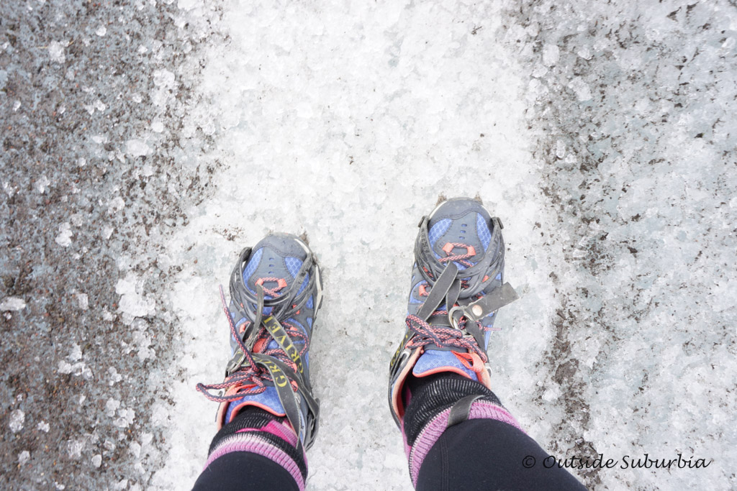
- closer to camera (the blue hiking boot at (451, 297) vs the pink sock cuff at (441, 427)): pink sock cuff
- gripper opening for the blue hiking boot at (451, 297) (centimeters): 10.4
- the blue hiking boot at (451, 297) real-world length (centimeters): 26.3
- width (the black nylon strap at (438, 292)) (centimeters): 1.6
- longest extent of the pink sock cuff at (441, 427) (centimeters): 9.1
